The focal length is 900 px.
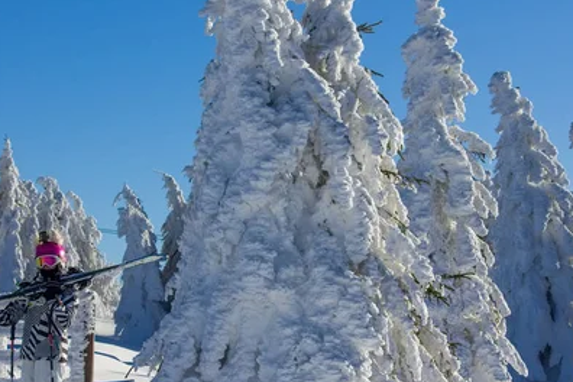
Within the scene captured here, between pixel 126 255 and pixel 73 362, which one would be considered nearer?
pixel 73 362

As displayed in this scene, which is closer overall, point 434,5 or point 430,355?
point 430,355

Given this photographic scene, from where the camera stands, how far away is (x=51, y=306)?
7.22m

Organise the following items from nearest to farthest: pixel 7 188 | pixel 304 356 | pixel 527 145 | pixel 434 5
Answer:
pixel 304 356
pixel 434 5
pixel 527 145
pixel 7 188

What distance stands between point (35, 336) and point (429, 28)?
14.7 m

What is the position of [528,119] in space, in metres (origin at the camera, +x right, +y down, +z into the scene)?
(8.52, -2.51, 31.89)

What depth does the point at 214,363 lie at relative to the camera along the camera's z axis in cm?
970

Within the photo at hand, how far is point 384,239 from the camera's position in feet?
35.0

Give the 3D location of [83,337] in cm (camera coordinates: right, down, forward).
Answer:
(-258, 186, 1131)

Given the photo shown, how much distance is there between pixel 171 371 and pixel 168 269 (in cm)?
3446

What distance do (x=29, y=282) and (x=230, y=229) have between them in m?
3.01

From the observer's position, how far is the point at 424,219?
18880 mm

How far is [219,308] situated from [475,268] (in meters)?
10.6

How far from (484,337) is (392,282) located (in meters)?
9.00

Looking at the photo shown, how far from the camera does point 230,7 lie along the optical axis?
35.5 ft

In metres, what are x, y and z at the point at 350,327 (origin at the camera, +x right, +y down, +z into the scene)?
(0.68, 1.43, 9.39)

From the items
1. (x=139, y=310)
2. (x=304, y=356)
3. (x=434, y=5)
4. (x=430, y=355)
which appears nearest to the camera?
(x=304, y=356)

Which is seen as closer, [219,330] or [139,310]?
[219,330]

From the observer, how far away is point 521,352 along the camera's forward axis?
1250 inches

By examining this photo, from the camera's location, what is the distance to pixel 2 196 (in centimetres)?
4010

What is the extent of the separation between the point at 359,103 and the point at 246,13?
1.83m

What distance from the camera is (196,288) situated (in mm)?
10197

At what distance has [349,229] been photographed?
10096 mm
